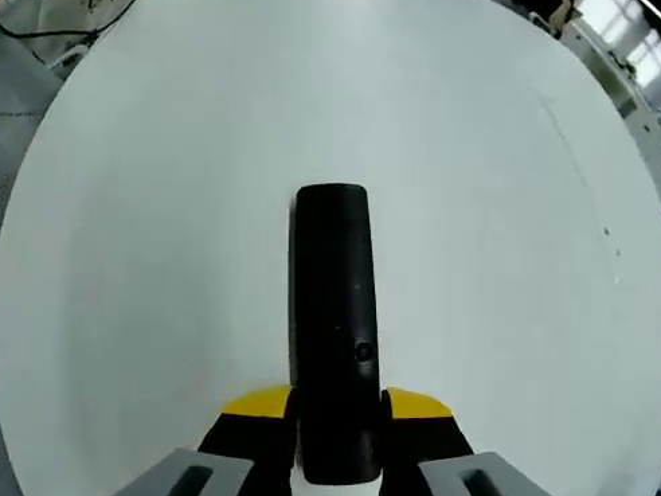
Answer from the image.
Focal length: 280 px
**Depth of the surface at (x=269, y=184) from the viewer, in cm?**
15.5

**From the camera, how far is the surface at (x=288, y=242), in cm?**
14.7

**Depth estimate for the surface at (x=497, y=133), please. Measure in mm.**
207

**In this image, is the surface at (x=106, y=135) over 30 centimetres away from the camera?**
no

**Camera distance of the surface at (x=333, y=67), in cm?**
19.7

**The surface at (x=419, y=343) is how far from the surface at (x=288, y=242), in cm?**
8.8

